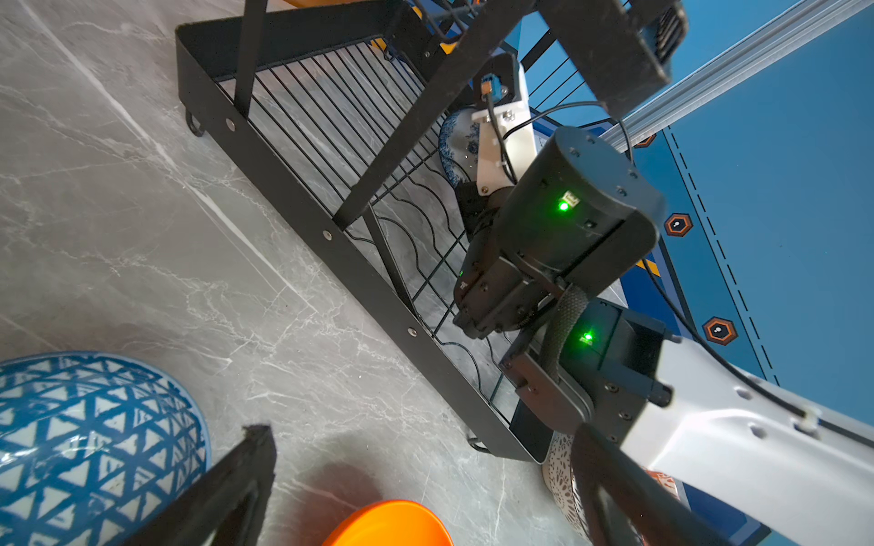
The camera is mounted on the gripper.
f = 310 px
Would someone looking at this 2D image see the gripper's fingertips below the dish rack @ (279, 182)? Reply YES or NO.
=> YES.
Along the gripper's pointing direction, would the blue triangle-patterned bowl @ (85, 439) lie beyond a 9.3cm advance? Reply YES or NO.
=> NO.
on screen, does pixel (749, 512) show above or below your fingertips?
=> Below.
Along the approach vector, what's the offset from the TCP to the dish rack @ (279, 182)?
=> About 17.7cm.
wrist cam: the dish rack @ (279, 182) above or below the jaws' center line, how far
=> Up: 3.7cm.
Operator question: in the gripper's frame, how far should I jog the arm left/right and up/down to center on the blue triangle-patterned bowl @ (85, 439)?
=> Left: 18.2cm; down: 6.4cm.
